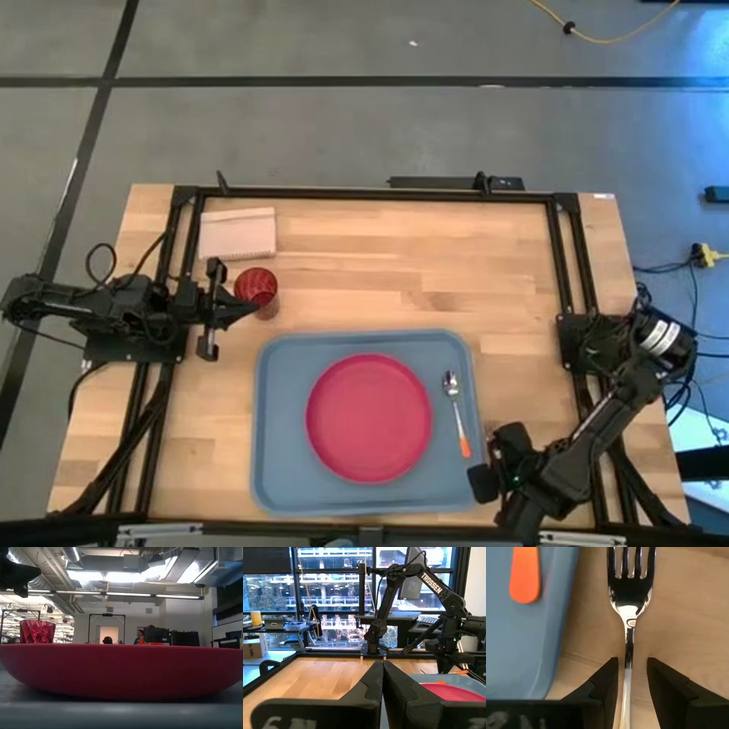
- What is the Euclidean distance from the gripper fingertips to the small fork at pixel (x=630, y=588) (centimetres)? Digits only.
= 4.7
